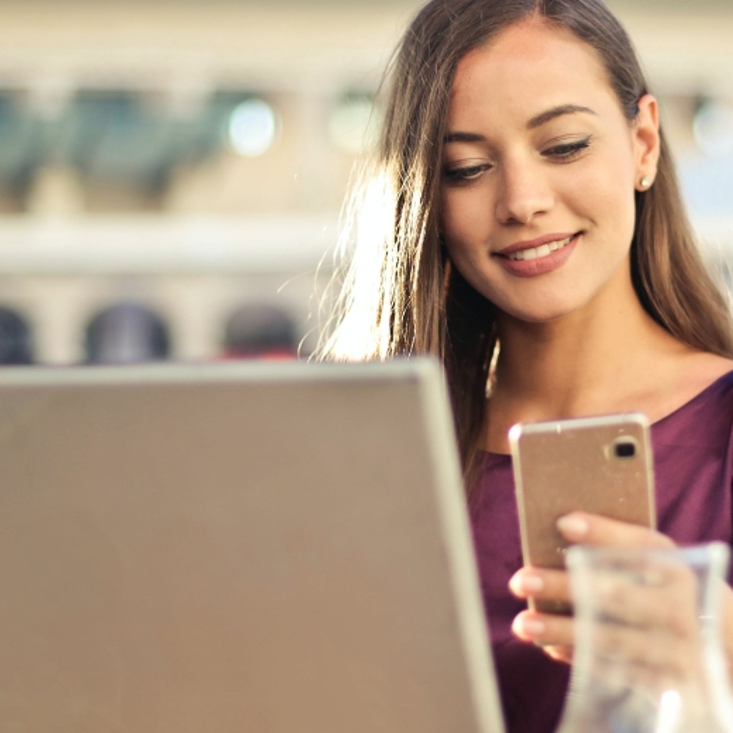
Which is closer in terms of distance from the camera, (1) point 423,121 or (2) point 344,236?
(1) point 423,121

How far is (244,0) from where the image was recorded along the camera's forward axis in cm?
1131

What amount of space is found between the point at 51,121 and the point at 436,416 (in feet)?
34.1

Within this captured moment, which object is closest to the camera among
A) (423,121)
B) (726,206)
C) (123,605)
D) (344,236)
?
(123,605)

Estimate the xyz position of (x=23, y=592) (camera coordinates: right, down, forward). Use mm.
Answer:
(-171, 113, 808)

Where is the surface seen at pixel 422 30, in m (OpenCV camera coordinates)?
(0.05, -0.32, 1.52)

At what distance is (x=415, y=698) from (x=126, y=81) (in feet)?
34.9

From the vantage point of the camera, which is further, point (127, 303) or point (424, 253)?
point (127, 303)

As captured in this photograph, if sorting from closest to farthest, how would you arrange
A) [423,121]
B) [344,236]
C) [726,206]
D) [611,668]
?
[611,668], [423,121], [344,236], [726,206]

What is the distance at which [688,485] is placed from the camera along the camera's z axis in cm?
141

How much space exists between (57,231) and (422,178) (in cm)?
927

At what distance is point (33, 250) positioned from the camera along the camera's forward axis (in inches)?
408

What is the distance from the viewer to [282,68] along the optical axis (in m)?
11.3

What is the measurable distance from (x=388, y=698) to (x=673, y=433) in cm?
76

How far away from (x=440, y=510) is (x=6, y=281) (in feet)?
32.9

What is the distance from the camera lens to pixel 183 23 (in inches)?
437

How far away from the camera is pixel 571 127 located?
4.53 feet

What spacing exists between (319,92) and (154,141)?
126 cm

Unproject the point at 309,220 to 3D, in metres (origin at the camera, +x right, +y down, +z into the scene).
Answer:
(-0.38, -0.97, 10.73)

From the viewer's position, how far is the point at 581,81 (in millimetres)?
1433

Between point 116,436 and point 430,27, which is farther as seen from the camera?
point 430,27

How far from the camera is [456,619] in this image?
0.72 metres

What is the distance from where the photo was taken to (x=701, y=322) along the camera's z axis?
1.58 m
